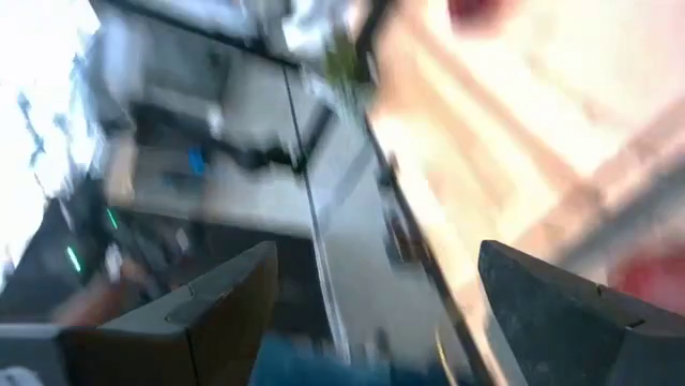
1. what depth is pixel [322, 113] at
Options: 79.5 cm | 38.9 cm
79.5 cm
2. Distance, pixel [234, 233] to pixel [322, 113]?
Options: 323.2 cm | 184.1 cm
184.1 cm
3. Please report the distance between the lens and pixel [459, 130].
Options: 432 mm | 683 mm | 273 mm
432 mm
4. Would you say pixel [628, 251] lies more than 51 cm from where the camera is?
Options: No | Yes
No
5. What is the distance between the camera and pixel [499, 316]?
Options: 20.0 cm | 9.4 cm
9.4 cm
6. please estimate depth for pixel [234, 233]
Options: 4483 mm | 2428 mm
2428 mm
